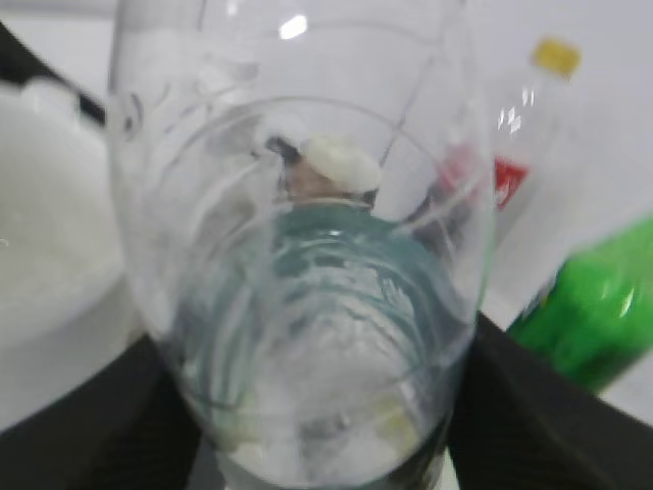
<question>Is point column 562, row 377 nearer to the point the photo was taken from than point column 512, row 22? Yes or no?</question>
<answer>Yes</answer>
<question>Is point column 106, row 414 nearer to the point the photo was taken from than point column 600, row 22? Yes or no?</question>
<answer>Yes</answer>
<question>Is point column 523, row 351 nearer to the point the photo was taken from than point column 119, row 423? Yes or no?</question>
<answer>No</answer>
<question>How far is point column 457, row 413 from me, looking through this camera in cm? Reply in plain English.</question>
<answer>Looks like 10.3 centimeters.</answer>
